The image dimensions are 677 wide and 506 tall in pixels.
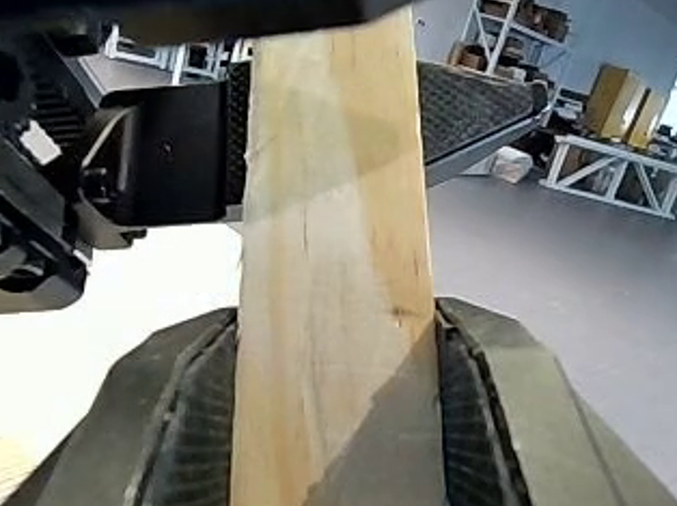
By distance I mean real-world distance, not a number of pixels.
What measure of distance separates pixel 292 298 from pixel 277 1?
40mm

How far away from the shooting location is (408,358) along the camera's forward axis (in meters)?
0.09

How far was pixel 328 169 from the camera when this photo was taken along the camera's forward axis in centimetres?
10.1

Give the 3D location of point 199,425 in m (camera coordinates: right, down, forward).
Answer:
(-0.016, 0.020, 0.073)

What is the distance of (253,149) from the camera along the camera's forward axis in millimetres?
102

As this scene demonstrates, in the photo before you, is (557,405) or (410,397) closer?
(557,405)

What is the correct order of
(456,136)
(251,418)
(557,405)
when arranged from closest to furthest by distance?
(557,405) < (251,418) < (456,136)

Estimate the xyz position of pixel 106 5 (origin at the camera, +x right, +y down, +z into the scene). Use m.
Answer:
(-0.025, -0.026, 0.071)

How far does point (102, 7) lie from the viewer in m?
0.07

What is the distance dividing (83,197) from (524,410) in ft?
0.36

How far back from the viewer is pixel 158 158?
5.98 inches

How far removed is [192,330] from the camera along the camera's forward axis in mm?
86

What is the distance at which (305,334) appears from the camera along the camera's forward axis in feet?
0.30

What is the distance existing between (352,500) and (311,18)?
0.06 meters

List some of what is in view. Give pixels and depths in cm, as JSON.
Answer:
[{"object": "bar", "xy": [335, 240], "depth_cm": 9.6}]

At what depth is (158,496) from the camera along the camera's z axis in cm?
5.8

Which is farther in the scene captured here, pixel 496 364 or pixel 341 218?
pixel 341 218

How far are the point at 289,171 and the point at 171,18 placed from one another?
0.03 meters
